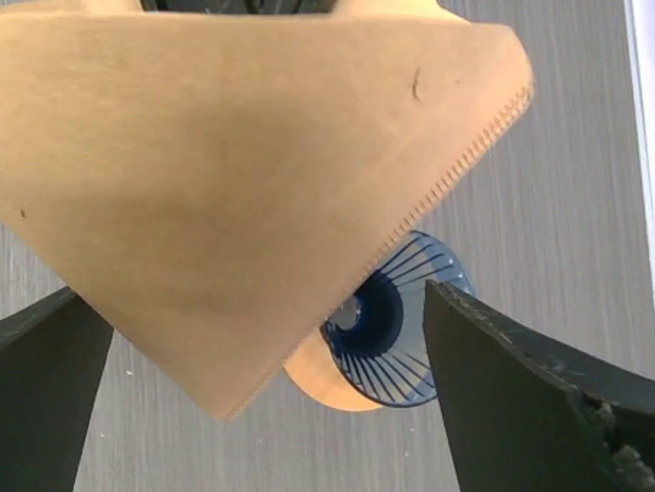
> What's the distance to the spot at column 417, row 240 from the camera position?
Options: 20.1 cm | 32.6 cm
32.6 cm
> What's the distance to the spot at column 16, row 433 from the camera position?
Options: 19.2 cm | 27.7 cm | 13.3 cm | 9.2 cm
9.2 cm
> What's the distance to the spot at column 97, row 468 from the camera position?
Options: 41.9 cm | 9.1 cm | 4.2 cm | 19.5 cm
41.9 cm
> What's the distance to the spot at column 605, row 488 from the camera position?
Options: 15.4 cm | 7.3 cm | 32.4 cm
7.3 cm
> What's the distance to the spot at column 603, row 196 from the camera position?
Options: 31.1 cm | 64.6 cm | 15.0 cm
64.6 cm
